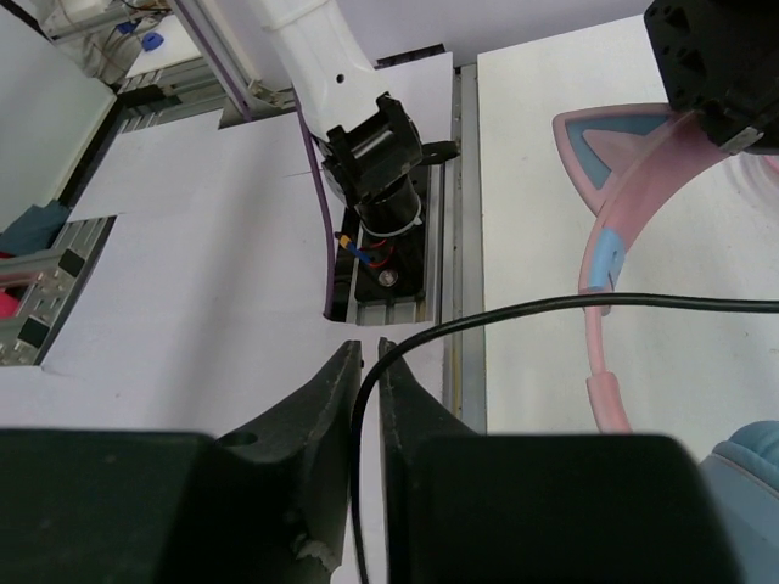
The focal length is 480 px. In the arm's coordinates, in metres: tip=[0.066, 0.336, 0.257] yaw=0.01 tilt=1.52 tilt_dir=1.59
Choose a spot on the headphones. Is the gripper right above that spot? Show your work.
Headphones: at (628, 157)
Going straight down, the gripper lands at: (481, 514)
Gap right in the image ≈ 0.096 m
Gap up in the image ≈ 0.071 m
Image right, in the arm's axes = (cos(yaw), sin(yaw)) = (cos(0.01), sin(0.01)) = (1.000, 0.010)
Image up, in the arm's axes = (-sin(yaw), cos(yaw)) = (-0.010, 1.000)
Move = gap right · image right + gap up · image up = 0.096 · (1.000, 0.010) + 0.071 · (-0.010, 1.000) = (0.095, 0.072) m
New position = tip + move = (0.066, 0.336) + (0.095, 0.072) = (0.161, 0.408) m
Length of the move = √(0.095² + 0.072²) = 0.119 m
Lined up (within 0.02 m)? 0.119 ≥ 0.02, so no
